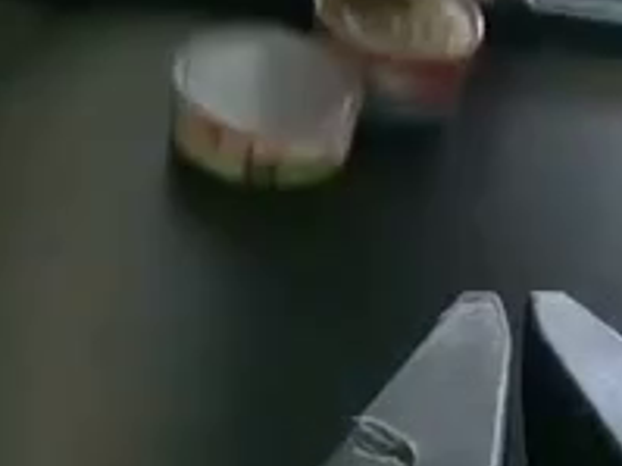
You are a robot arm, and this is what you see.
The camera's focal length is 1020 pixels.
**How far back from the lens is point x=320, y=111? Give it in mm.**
Approximately 476 mm.

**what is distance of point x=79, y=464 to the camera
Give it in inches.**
Approximately 13.2 in.

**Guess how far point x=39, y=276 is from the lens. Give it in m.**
I'd say 0.395 m.

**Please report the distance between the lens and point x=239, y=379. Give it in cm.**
Somewhere near 37.0 cm.

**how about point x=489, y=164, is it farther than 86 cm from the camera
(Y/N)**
N

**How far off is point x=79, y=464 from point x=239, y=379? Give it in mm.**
Best guess: 63 mm.

